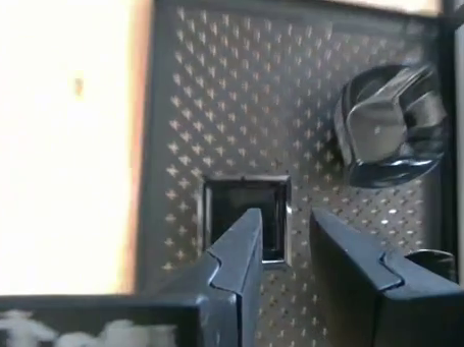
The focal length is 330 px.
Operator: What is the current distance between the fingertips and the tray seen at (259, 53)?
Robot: 17.0 centimeters
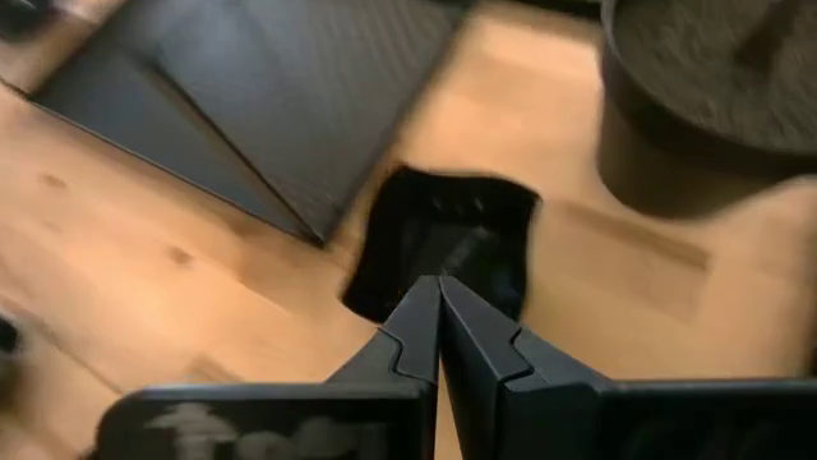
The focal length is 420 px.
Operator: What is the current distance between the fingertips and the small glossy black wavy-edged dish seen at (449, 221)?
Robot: 14.2 centimeters
